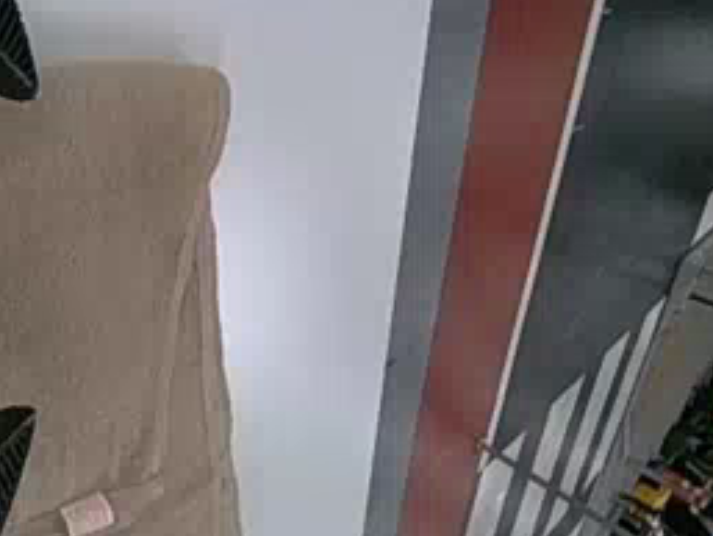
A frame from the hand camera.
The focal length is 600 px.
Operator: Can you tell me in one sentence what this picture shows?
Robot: A folded beige towel with a small pale tag lies on a white surface between the black fingers of an open gripper, with grey and red strips and a dark area off to the right.
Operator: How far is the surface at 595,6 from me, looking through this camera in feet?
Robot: 8.6 feet
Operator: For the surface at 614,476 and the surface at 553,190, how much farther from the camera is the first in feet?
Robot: 14.9 feet
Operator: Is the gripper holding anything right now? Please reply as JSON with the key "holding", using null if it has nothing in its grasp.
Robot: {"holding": null}
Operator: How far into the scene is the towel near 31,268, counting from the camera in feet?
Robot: 0.9 feet
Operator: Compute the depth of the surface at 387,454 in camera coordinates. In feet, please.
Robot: 8.9 feet
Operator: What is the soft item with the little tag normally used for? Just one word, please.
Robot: Drying
